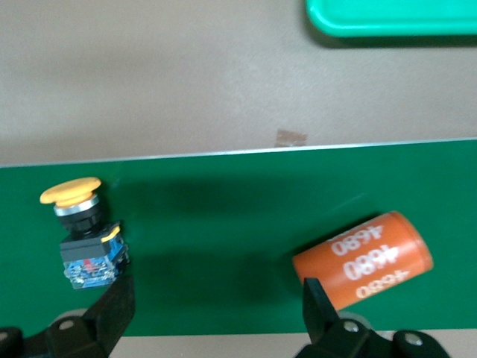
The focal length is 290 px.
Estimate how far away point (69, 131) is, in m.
0.288
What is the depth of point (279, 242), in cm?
22.2
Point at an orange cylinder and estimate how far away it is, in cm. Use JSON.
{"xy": [363, 259], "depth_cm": 18.8}
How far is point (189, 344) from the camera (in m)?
0.319
